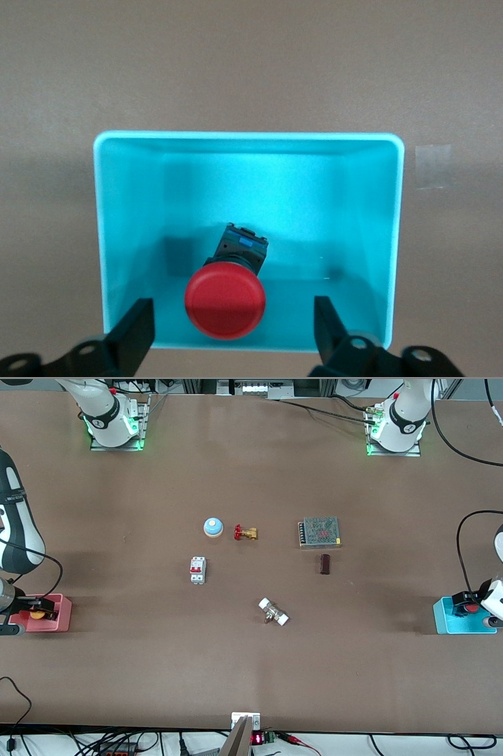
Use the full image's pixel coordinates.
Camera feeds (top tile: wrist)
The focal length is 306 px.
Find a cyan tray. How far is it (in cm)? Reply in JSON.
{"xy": [126, 204], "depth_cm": 16.2}
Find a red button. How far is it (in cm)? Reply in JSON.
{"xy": [224, 300], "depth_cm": 13.9}
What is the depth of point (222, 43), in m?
0.20
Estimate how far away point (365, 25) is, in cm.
19.5
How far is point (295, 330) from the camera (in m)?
0.16
